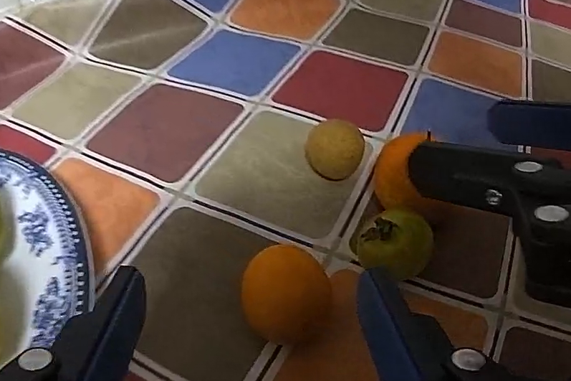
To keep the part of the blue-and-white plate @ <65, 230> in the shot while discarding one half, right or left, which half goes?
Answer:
Right
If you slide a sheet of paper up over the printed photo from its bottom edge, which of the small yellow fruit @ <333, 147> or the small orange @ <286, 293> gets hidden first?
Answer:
The small orange
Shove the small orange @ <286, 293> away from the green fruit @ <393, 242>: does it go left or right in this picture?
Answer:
Left
